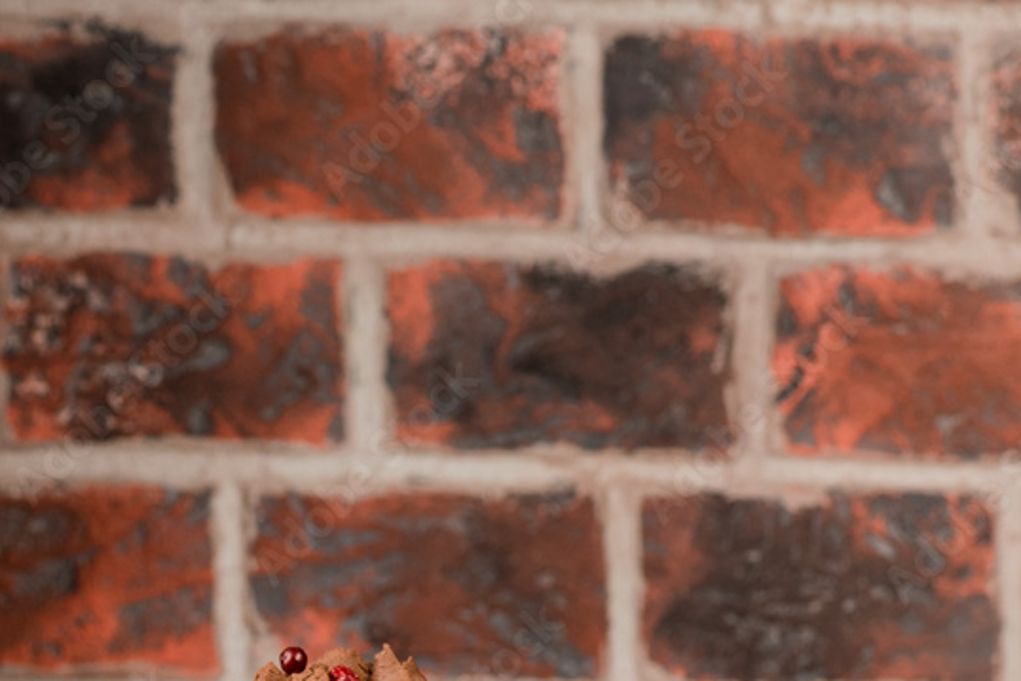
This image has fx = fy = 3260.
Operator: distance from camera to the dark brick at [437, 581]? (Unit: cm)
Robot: The depth is 119.2 cm.
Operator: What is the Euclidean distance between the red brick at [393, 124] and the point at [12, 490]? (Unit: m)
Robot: The distance is about 0.191 m.
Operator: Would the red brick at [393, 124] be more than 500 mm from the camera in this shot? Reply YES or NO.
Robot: YES
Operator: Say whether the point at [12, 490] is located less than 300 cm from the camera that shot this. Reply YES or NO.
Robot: YES
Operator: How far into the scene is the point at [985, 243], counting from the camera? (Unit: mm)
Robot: Depth: 1159 mm.
